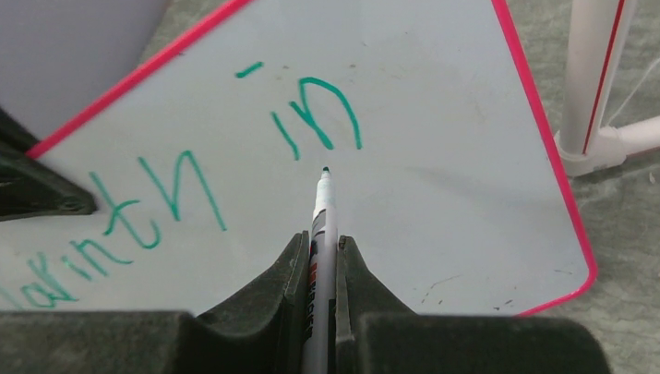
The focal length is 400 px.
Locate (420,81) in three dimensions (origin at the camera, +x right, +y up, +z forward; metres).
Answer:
(0.048, 0.056, 0.212)

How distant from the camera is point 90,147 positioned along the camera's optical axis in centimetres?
23.5

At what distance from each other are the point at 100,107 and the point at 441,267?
0.239 meters

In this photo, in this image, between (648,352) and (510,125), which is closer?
(510,125)

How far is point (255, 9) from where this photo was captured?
195 mm

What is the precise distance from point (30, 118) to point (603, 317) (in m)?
0.800

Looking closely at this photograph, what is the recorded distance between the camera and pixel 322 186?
0.178 meters

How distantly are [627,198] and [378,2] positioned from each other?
27.9 cm

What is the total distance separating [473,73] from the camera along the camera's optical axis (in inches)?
8.22

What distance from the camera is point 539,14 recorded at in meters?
0.411

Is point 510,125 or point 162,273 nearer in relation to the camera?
point 510,125

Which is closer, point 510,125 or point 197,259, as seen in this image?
point 510,125

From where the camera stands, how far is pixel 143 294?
0.981 ft

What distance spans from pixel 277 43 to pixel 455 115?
104mm

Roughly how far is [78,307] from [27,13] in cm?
53.3

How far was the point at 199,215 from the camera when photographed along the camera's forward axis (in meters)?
0.262

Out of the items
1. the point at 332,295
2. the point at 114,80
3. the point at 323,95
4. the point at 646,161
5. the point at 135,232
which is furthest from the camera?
the point at 114,80

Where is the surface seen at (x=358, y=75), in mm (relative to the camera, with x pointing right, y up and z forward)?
(15, 59, 211)

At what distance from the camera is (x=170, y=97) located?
0.718 feet

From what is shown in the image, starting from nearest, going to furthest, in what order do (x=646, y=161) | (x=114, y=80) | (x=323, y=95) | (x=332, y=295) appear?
(x=332, y=295) < (x=323, y=95) < (x=646, y=161) < (x=114, y=80)

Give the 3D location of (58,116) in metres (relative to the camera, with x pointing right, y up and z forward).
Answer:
(-0.453, 0.117, 0.678)

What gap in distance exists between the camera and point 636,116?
1.117 ft

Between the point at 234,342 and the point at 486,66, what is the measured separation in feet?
0.666
